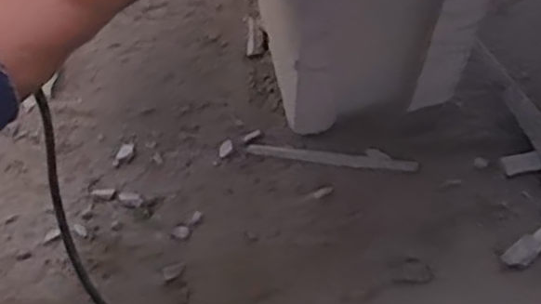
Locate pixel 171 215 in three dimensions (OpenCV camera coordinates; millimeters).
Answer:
(-84, 53, 623)

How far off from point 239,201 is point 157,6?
0.238 meters

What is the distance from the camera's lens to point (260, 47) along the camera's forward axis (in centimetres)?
71.2

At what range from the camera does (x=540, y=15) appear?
29.65 inches

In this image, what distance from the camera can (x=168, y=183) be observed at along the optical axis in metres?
0.637

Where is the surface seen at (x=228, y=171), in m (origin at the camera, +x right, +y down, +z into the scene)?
(-0.037, 0.017, 0.646)

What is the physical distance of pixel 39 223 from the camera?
62.4 centimetres

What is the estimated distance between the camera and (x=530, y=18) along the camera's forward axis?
75.1cm

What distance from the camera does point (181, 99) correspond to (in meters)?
0.681

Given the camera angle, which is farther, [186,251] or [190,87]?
[190,87]

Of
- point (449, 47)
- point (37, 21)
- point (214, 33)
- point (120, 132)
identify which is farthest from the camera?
point (214, 33)

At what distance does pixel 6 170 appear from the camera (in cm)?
64.8

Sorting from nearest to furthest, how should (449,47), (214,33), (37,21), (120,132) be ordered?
(37,21) < (449,47) < (120,132) < (214,33)

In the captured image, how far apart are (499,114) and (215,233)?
27.5 cm

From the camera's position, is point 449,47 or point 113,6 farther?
point 449,47

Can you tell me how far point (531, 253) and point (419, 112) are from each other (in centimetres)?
15.3

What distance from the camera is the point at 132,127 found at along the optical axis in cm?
66.0

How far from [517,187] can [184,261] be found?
0.939 ft

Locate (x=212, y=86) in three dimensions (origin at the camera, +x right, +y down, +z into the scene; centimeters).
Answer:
(-5.4, -6.1, 69.0)

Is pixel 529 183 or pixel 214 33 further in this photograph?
pixel 214 33

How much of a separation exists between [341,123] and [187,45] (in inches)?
6.71

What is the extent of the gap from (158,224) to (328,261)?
143 mm

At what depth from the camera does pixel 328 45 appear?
0.567 m
